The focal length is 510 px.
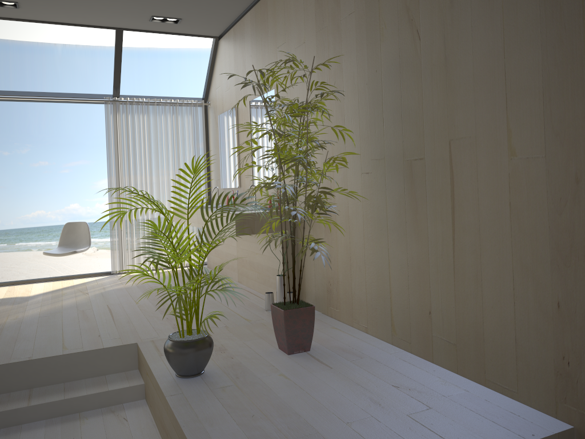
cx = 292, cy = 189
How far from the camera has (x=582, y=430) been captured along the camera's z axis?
1.92 meters

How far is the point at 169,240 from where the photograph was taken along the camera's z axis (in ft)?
8.30

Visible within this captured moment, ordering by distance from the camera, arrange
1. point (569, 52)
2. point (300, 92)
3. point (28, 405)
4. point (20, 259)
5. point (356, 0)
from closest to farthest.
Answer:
point (569, 52) < point (28, 405) < point (356, 0) < point (300, 92) < point (20, 259)

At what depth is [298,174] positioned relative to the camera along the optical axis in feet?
9.84

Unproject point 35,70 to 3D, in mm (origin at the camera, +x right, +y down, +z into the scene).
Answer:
(-7574, -3511, 14917)

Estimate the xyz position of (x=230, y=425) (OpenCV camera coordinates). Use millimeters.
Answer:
(-254, 969, 2074)

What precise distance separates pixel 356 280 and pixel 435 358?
824 millimetres

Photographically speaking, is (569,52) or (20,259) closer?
(569,52)

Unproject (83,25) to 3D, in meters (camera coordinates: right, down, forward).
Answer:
(-2.20, -1.72, 5.31)

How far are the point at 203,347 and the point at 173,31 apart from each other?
4093mm

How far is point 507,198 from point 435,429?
1000 millimetres

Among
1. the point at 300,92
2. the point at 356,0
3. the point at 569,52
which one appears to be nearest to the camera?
the point at 569,52

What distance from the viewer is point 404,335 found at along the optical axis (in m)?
2.92

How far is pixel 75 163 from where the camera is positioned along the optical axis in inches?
603

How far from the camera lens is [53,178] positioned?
49.5 ft

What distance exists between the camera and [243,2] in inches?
191

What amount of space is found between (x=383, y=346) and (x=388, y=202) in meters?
0.85

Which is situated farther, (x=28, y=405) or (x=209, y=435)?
(x=28, y=405)

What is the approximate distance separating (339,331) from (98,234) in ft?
45.0

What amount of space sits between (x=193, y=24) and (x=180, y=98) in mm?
1217

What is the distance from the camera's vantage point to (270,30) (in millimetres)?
4535

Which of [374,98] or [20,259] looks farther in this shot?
[20,259]

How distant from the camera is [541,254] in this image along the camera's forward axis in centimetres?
206
